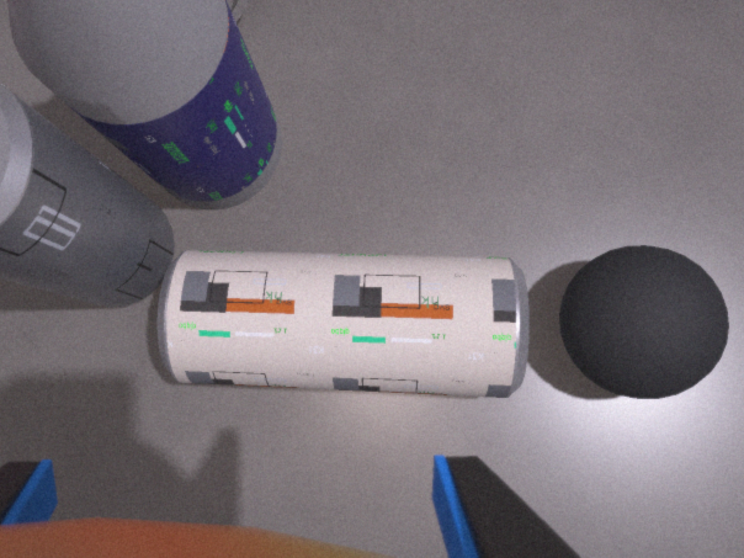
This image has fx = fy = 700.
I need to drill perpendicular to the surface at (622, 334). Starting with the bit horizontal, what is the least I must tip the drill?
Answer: 55°.
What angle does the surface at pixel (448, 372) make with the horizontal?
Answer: 45°.
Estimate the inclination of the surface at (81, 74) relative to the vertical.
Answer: 26°.
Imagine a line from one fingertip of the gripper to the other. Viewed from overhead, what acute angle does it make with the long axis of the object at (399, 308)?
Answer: 3°.
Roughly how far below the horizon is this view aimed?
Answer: 81°.
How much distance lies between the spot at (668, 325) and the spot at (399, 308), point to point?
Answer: 0.088 m.
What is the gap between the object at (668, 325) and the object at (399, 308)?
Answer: 0.015 m.
